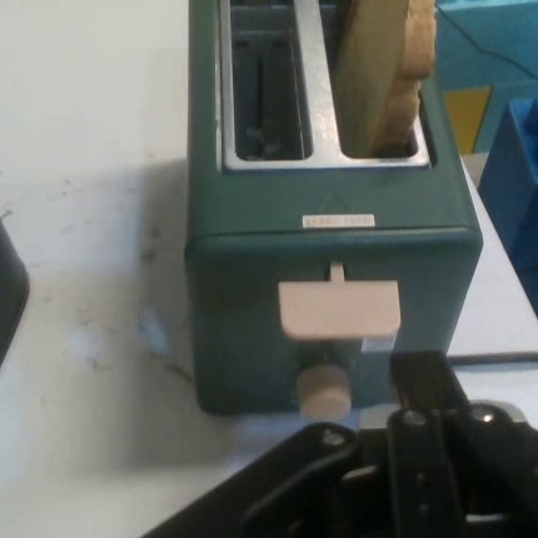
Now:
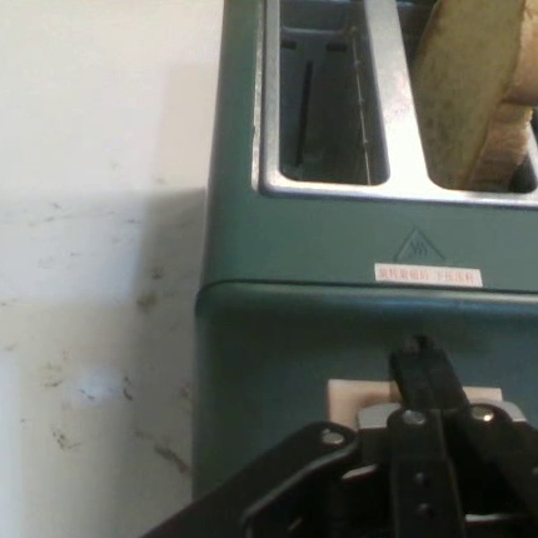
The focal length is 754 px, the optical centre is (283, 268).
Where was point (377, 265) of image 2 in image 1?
[304, 217]
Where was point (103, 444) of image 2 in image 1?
[126, 364]
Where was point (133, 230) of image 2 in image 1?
[132, 198]
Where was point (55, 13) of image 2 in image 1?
[46, 11]
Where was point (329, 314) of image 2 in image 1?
[274, 252]
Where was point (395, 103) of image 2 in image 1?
[319, 95]
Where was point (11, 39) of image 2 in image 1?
[12, 39]
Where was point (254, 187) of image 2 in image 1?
[218, 166]
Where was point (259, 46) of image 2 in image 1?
[216, 57]
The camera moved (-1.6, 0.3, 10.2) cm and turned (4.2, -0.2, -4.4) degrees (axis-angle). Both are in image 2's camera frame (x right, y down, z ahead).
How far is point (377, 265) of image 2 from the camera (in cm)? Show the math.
In image 1: (304, 217)
Lens distortion: small
Corrected for the turn = (304, 217) rotated by (-4.2, 0.2, 4.4) degrees = (308, 274)
Disparity in x = 308 - 377 = -69 px
Pixels from centre = 308 - 283 = 25 px
Depth = (focal length × move right - pixels from centre × move ahead) / disparity = (754 × (-1.6) - 25 × 10.2) / (-69) = (-1206.4 - 255) / (-69) = -1461.4 / (-69) = 21.2 cm
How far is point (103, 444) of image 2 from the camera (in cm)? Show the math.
In image 1: (126, 364)
Lens distortion: small
Corrected for the turn = (126, 364) rotated by (-4.2, 0.2, 4.4) degrees = (118, 408)
Disparity in y = 408 - 444 = -36 px
Pixels from centre = 408 - 268 = 140 px
Depth = (focal length × move down - pixels from centre × move ahead) / disparity = (754 × 0.3 - 140 × 10.2) / (-36) = (226.2 - 1428) / (-36) = -1201.8 / (-36) = 33.4 cm
